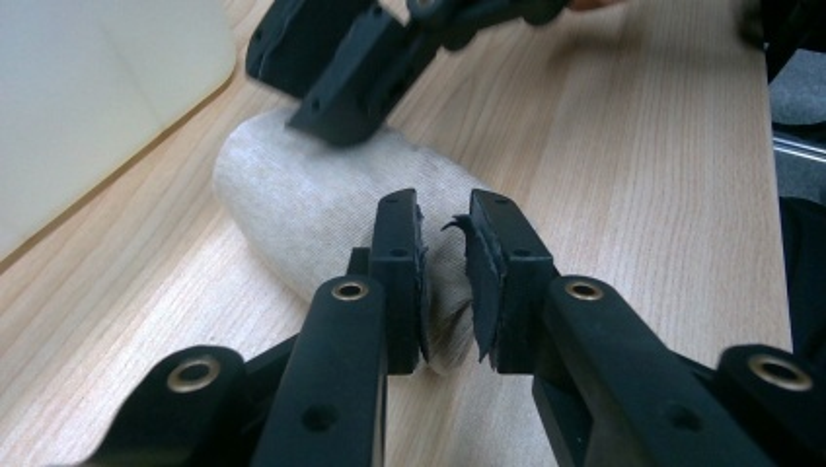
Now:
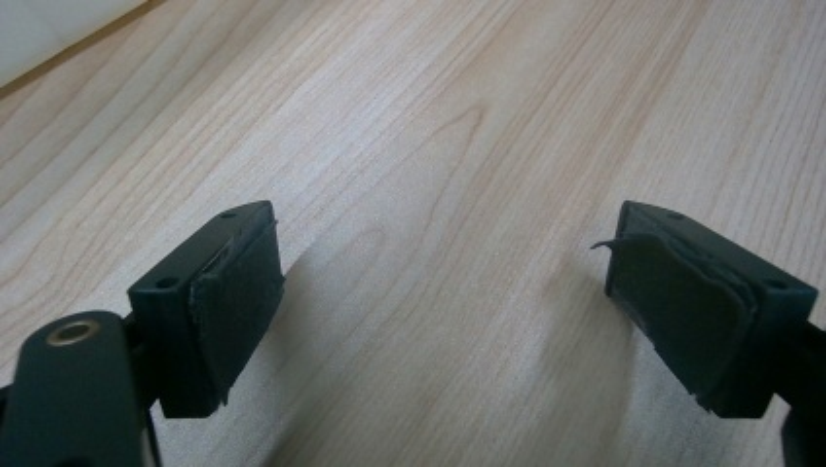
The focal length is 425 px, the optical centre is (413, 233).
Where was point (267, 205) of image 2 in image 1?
on the gripper
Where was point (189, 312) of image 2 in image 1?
on the gripper
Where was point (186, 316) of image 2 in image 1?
on the gripper
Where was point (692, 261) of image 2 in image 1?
on the gripper
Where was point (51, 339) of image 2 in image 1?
on the gripper
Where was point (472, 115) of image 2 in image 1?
out of view
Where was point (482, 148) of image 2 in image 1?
out of view
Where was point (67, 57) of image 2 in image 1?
out of view
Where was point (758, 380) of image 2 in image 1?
on the gripper
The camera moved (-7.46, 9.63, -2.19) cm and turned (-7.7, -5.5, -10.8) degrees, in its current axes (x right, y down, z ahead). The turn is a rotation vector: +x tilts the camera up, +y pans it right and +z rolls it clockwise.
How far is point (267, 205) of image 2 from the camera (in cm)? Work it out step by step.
In image 1: it moves with the camera, so can't triangulate
Depth ≈ 8.7 cm
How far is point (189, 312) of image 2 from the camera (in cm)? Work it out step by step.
In image 1: it moves with the camera, so can't triangulate
Depth ≈ 6.1 cm
